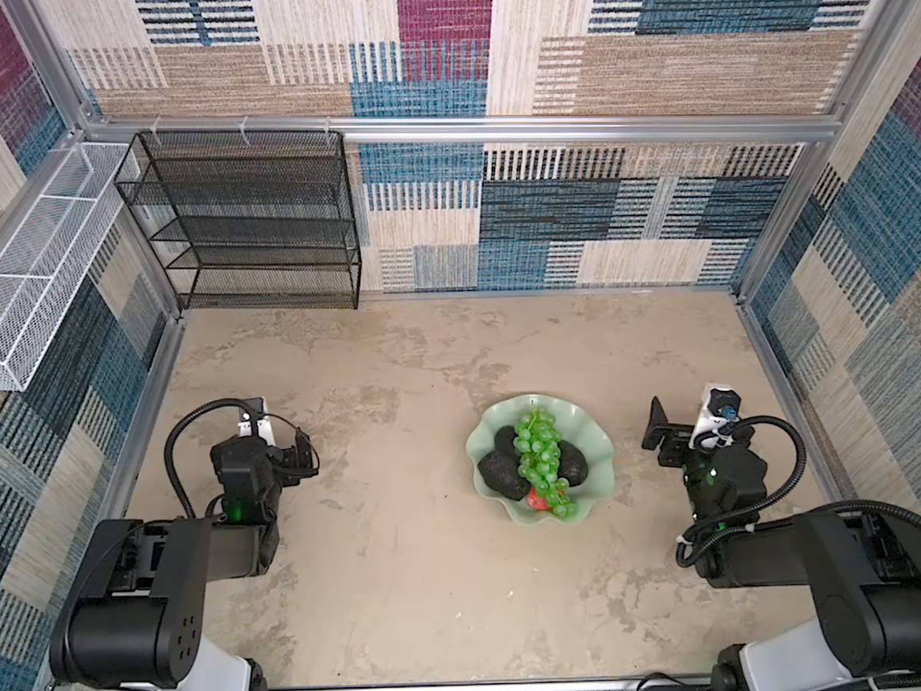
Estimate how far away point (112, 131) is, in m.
0.946
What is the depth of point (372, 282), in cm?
124.5
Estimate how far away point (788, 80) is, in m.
0.933
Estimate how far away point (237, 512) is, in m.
0.742
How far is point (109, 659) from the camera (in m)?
0.441
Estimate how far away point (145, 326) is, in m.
1.174
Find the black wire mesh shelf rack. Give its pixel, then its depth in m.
(236, 219), 1.123 m
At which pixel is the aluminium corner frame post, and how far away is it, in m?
(786, 228), 1.125 m
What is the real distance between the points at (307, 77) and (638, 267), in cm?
73.7
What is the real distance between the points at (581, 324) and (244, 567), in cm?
79.0
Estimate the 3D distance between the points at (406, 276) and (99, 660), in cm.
90.3
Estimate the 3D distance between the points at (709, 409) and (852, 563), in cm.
32.0
